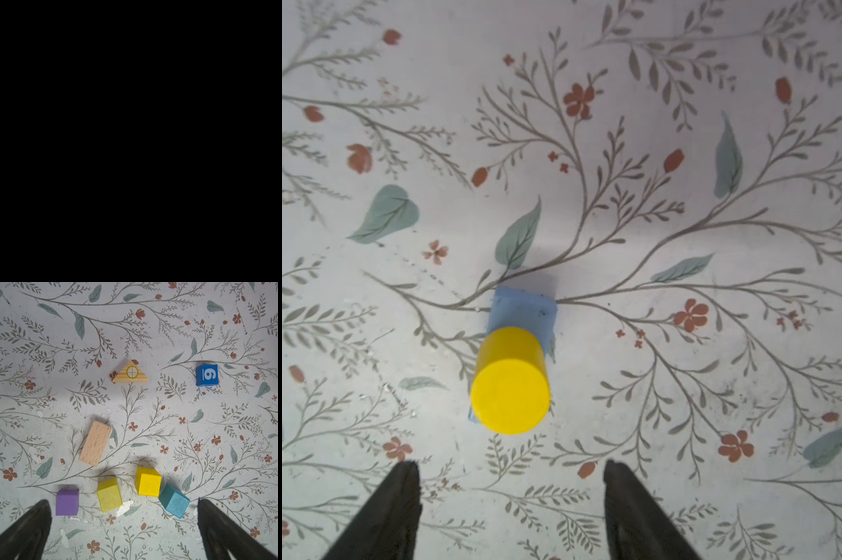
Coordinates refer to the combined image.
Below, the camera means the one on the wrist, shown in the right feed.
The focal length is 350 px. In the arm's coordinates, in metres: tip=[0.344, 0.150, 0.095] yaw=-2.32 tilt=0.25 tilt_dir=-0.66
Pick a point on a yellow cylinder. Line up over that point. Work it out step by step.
Yellow cylinder: at (510, 381)
Spot straight below the gripper: (509, 405)
Offset right in the picture ≈ 0.000 m
Offset up in the picture ≈ 0.010 m
Picture right, in the arm's axes = (cos(yaw), sin(yaw)) = (cos(-2.32), sin(-2.32)) = (-0.681, -0.732)
Picture up, in the arm's axes = (-sin(yaw), cos(yaw)) = (0.732, -0.681)
Move = offset right · picture right + offset up · picture up = 0.000 · (-0.681, -0.732) + 0.010 · (0.732, -0.681) = (0.007, -0.007) m
Goal = tip + move = (0.344, 0.150) + (0.007, -0.007) = (0.351, 0.143) m
Length of the move = √(0.007² + (-0.007)²) = 0.010 m
Lined up to begin with (within 0.02 m)? 0.010 < 0.02, so yes
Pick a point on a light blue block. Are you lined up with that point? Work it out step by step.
Light blue block: at (523, 309)
Spot straight below the gripper: (509, 405)
Offset right in the picture ≈ 0.006 m
Offset up in the picture ≈ 0.026 m
Picture right, in the arm's axes = (cos(yaw), sin(yaw)) = (cos(-2.32), sin(-2.32)) = (-0.681, -0.732)
Picture up, in the arm's axes = (-sin(yaw), cos(yaw)) = (0.732, -0.681)
Move = offset right · picture right + offset up · picture up = 0.006 · (-0.681, -0.732) + 0.026 · (0.732, -0.681) = (0.015, -0.022) m
Goal = tip + move = (0.344, 0.150) + (0.015, -0.022) = (0.359, 0.128) m
Length of the move = √(0.015² + (-0.022)²) = 0.027 m
Lined up (within 0.02 m)? 0.027 ≥ 0.02, so no
